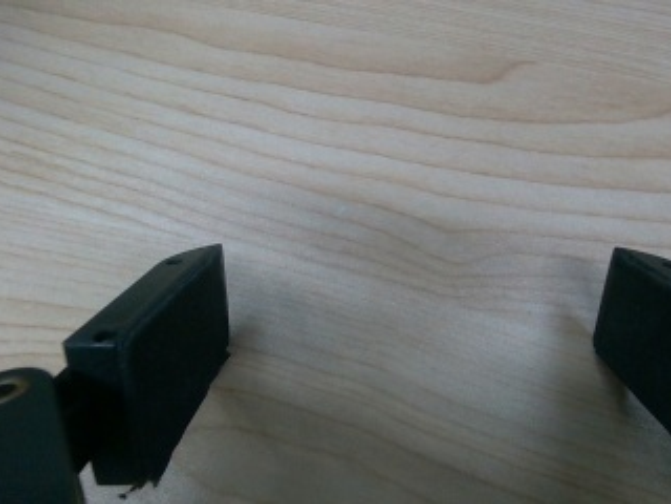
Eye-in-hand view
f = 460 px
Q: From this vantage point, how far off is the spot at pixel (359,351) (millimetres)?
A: 100 millimetres
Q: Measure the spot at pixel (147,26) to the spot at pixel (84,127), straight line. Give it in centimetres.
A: 4.5 centimetres
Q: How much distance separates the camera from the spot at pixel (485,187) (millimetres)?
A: 117 millimetres
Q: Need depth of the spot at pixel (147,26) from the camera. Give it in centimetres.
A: 15.6 centimetres
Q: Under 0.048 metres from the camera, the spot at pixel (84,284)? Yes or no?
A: no
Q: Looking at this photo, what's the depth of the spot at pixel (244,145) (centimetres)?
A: 12.9 centimetres
